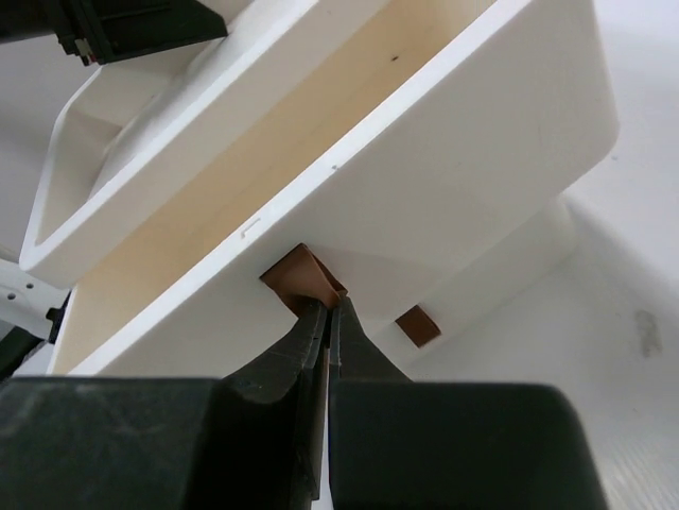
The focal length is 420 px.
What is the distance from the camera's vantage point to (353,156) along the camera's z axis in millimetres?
127

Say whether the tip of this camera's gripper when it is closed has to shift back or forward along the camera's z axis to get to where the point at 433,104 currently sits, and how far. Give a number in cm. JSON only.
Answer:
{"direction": "back", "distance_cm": 2.5}

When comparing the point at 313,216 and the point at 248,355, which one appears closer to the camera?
the point at 313,216

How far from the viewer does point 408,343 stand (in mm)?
321

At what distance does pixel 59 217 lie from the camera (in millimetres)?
247

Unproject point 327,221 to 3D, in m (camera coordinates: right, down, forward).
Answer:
(-0.007, -0.010, 0.140)

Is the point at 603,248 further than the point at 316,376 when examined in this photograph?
Yes

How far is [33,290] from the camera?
446mm

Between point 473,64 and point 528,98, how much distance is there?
0.089 ft

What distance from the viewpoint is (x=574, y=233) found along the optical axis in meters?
0.305

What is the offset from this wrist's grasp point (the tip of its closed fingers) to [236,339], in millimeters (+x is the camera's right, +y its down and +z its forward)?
(-39, 16, 17)

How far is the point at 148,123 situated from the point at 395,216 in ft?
0.731

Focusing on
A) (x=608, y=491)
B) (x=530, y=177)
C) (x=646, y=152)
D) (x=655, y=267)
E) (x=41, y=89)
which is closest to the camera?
(x=530, y=177)

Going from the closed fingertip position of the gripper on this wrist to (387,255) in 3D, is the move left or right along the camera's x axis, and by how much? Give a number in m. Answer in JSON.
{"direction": "right", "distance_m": 0.021}

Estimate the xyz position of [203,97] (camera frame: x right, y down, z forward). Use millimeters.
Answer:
(-65, -69, 185)

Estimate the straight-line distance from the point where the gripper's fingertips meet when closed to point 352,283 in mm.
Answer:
21

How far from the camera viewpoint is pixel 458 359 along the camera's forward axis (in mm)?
317

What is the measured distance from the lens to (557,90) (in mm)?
137

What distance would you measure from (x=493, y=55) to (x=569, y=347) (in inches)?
8.73

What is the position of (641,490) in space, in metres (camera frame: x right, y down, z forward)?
(0.152, 0.124, 0.215)

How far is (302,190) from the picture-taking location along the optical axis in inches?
5.21

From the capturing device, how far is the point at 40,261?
20.7 centimetres

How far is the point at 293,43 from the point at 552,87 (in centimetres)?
10.3

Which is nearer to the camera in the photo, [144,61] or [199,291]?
[199,291]

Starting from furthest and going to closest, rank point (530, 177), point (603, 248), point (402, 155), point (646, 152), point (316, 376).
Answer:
point (646, 152), point (603, 248), point (530, 177), point (402, 155), point (316, 376)

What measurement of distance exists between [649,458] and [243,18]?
363 millimetres

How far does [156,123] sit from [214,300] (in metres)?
0.179
